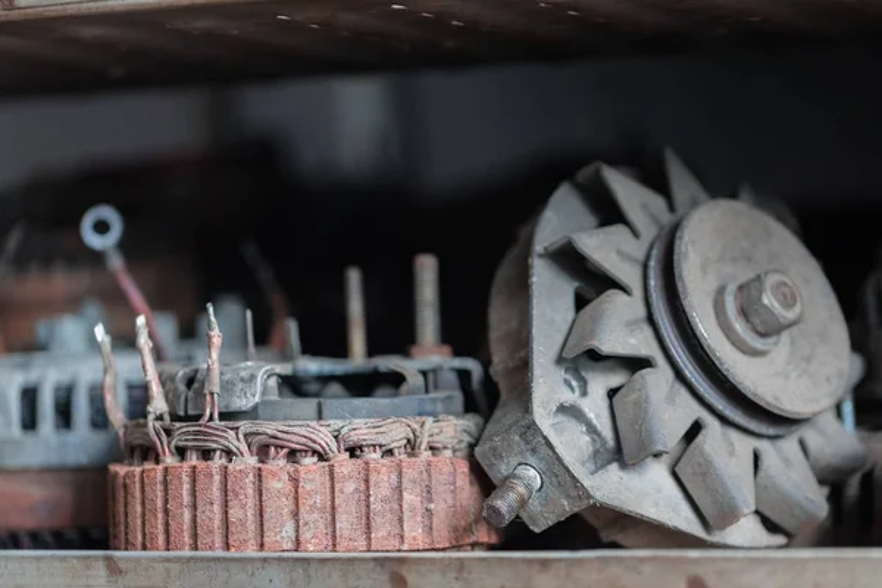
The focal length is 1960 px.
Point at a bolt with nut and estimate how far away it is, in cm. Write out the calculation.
Location: (759, 310)
Opposite edges: (726, 334), (796, 285)
Size in the image = sqrt((796 - 726)^2 + (334 - 285)^2) = 85 px
True size ≈ 2.8 cm
Distance from the camera = focal length * true size / size in the image = 1960 * 2.8 / 85 = 64.6 cm
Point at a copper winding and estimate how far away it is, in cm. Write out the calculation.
Location: (303, 438)
Opposite edges: (124, 441), (477, 435)
Size in the image = sqrt((477 - 124)^2 + (441 - 435)^2) = 353 px
True size ≈ 11.4 cm
Distance from the camera = focal length * true size / size in the image = 1960 * 11.4 / 353 = 63.3 cm
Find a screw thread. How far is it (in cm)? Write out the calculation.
Location: (355, 315)
Opposite edges: (352, 266), (357, 360)
Size in the image = sqrt((357 - 352)^2 + (360 - 266)^2) = 94 px
True size ≈ 3.6 cm
Distance from the camera = focal length * true size / size in the image = 1960 * 3.6 / 94 = 75.1 cm
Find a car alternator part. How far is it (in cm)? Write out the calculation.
Location: (665, 369)
Opposite edges: (541, 213), (797, 534)
Size in the image = sqrt((797 - 541)^2 + (534 - 213)^2) = 411 px
True size ≈ 13.7 cm
Distance from the camera = focal length * true size / size in the image = 1960 * 13.7 / 411 = 65.3 cm
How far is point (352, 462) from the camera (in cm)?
62.7
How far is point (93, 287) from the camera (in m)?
0.869
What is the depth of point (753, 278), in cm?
66.4
